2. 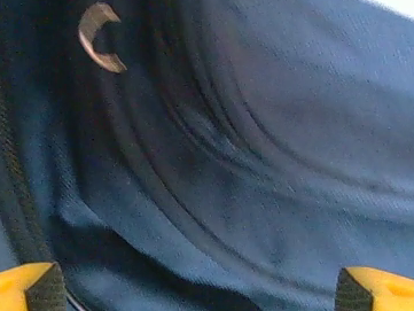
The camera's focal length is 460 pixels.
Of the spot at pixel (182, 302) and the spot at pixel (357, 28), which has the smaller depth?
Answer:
Looks like the spot at pixel (357, 28).
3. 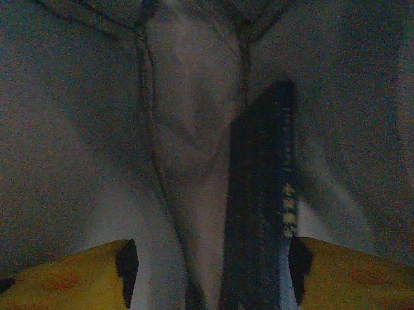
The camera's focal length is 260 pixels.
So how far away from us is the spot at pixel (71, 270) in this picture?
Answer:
Around 69 millimeters.
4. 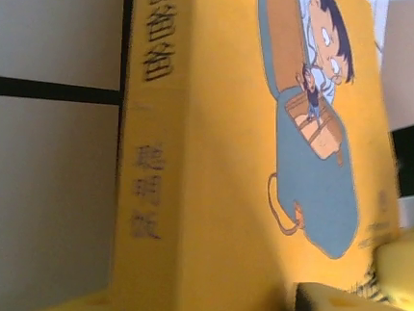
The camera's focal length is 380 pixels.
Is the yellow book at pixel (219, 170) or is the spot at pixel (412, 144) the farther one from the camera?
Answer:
The spot at pixel (412, 144) lies farther out.
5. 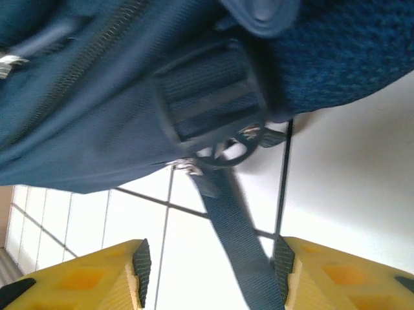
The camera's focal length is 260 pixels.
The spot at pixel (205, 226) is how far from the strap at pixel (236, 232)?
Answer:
Estimated: 28 millimeters.
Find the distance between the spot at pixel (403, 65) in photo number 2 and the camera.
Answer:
The depth is 125 millimeters.
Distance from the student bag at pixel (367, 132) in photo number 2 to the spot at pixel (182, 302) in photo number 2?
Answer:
The distance is about 76 millimeters.
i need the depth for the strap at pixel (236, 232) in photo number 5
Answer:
Depth: 169 millimeters.
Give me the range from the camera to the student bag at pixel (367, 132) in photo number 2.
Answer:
It's about 125 millimeters away.
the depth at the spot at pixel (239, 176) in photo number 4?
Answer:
It's 78 millimeters away.
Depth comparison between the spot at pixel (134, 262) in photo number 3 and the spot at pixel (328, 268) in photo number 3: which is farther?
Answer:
Looks like the spot at pixel (134, 262) in photo number 3.
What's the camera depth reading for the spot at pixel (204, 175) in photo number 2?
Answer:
That's 121 millimeters.
